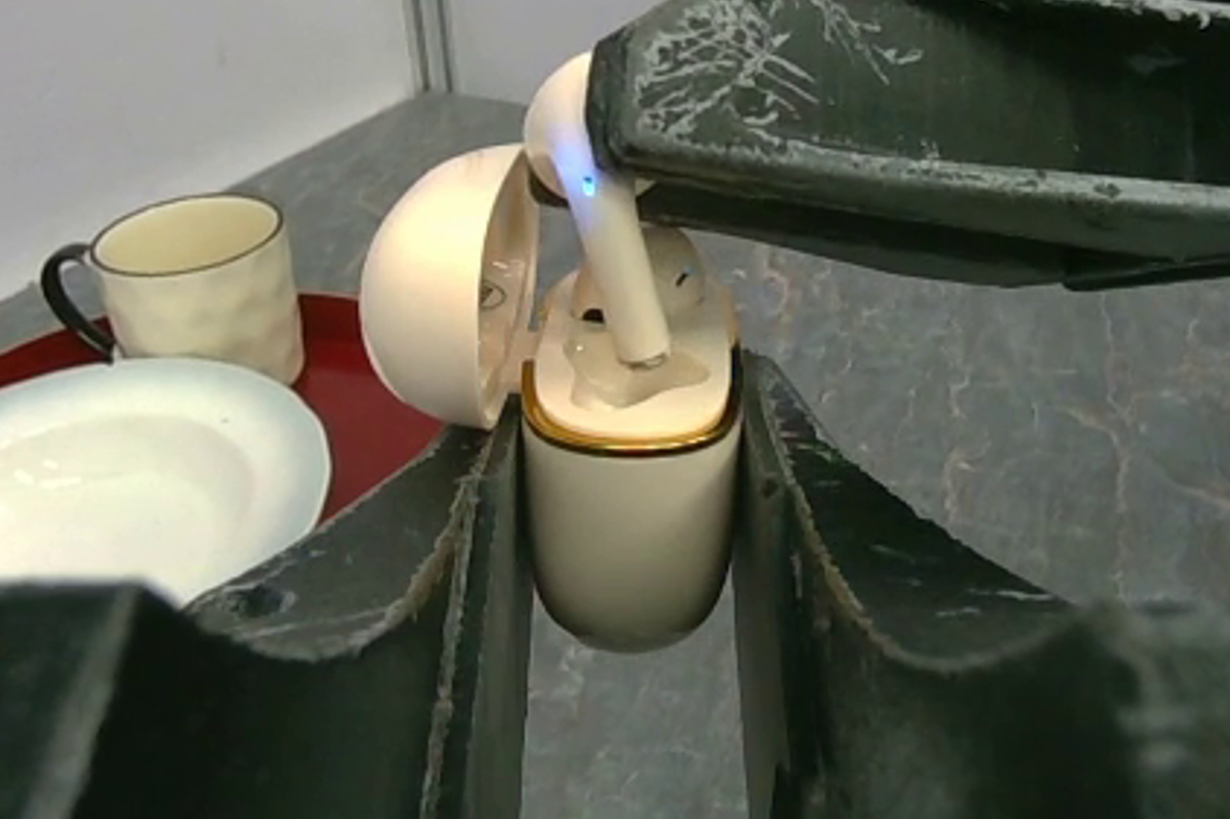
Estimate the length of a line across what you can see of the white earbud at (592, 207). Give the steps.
Actual size ≈ 3.1 cm
Endpoints: (549, 78), (645, 366)
Size in pixels = √((645 − 549)² + (366 − 78)²) = 304 px
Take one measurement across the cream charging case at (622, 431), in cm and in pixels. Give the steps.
Actual size ≈ 5.0 cm
Endpoints: (435, 170), (724, 573)
Size in pixels = √((724 − 435)² + (573 − 170)²) = 496 px
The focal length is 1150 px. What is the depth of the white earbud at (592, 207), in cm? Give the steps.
Distance = focal length × actual size ÷ size in pixels = 1150 × 3.1 ÷ 304 = 11.7 cm
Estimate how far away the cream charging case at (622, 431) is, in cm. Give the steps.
Distance = focal length × actual size ÷ size in pixels = 1150 × 5.0 ÷ 496 = 11.6 cm
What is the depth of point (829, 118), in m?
0.115
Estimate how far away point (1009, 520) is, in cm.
48.3
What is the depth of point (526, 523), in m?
0.114
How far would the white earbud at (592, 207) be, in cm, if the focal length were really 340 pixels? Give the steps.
Distance = focal length × actual size ÷ size in pixels = 340 × 3.1 ÷ 304 = 3.5 cm
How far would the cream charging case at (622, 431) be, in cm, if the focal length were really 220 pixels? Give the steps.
Distance = focal length × actual size ÷ size in pixels = 220 × 5.0 ÷ 496 = 2.2 cm
